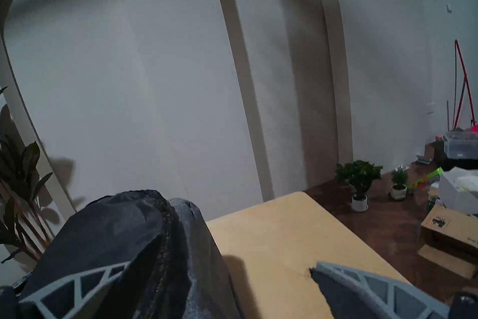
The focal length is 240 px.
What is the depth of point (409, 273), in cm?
111.8
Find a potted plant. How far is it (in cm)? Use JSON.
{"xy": [400, 175], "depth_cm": 159.4}
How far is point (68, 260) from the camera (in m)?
0.22
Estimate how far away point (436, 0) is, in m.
1.69
